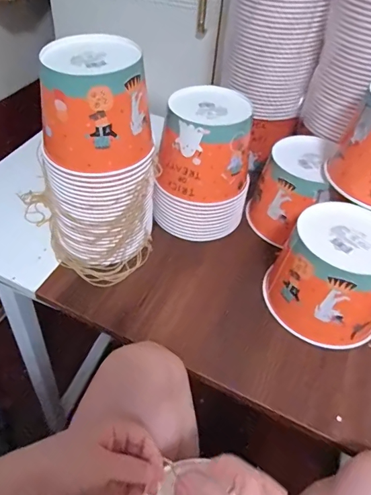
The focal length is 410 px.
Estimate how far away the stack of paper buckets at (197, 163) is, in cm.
67.5
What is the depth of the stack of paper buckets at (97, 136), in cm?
60.5
